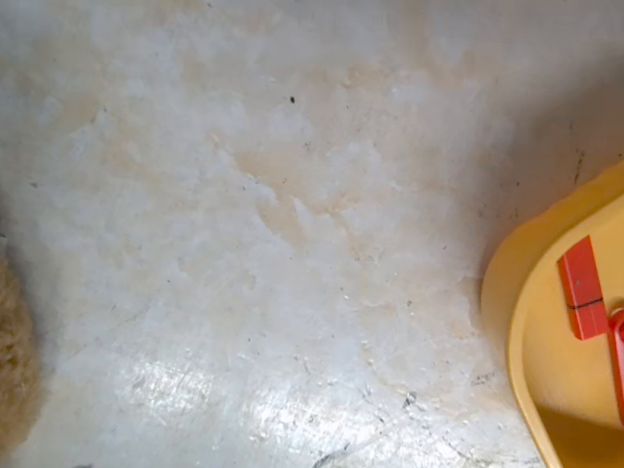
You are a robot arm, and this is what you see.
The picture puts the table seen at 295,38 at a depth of 24.1 centimetres.
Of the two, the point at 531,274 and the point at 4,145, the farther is the point at 4,145.
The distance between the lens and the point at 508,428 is 27.6 centimetres.
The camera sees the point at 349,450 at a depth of 27.5 centimetres.
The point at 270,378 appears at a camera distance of 26.7 centimetres.
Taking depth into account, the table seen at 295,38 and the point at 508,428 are 21.0 centimetres apart.
